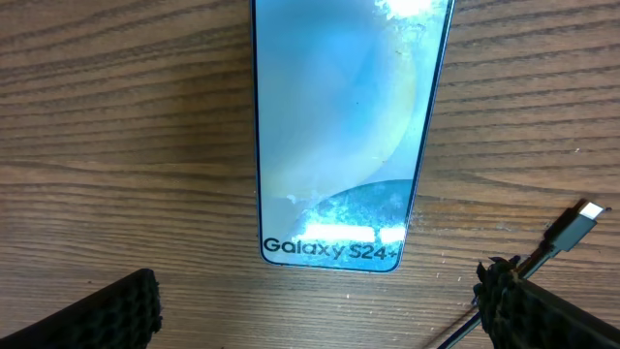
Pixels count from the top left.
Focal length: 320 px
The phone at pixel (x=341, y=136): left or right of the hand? right
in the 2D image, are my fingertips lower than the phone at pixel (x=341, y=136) yes
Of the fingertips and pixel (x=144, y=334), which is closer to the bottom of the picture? pixel (x=144, y=334)
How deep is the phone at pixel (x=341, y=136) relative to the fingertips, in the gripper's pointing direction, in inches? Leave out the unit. 2.4
